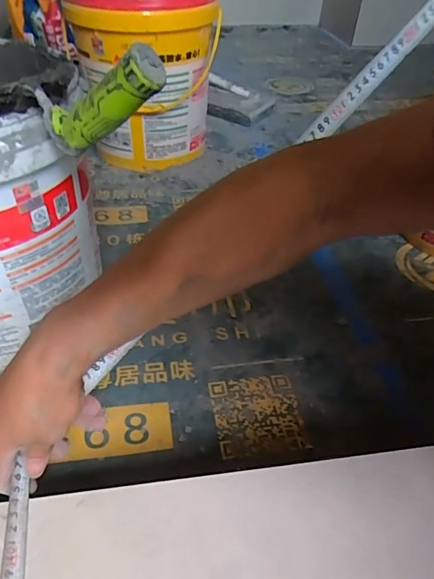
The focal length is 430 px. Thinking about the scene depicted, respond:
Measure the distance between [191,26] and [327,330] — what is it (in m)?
0.63

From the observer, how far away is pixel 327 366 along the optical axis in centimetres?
62.9

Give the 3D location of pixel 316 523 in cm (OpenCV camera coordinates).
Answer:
(8.1, 19.2, 35.1)

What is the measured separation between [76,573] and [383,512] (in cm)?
25.2

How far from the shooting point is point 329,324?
0.68 m

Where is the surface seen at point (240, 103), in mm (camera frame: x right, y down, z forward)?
(66, -528, 1254)

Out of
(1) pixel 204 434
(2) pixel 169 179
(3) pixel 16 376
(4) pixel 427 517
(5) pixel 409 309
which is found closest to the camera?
(3) pixel 16 376

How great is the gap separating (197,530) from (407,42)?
469 mm

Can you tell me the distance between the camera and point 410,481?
37.2 cm

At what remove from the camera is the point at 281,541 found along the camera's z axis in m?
0.34

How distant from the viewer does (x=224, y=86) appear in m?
1.27

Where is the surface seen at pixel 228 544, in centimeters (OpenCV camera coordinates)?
(0.9, 20.4, 33.9)

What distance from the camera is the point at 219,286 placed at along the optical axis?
1.067ft

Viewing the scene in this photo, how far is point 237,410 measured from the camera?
566 mm

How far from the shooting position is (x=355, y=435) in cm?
54.5

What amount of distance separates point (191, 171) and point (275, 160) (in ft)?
2.45

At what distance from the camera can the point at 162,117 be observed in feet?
3.10

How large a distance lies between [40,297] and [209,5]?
0.66 m

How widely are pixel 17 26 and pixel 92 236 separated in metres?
1.28

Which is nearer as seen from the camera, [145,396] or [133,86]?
[133,86]

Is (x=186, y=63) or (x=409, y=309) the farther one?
(x=186, y=63)

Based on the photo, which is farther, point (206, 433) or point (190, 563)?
point (206, 433)

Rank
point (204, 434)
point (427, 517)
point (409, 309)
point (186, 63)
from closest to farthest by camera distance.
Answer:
point (427, 517) < point (204, 434) < point (409, 309) < point (186, 63)
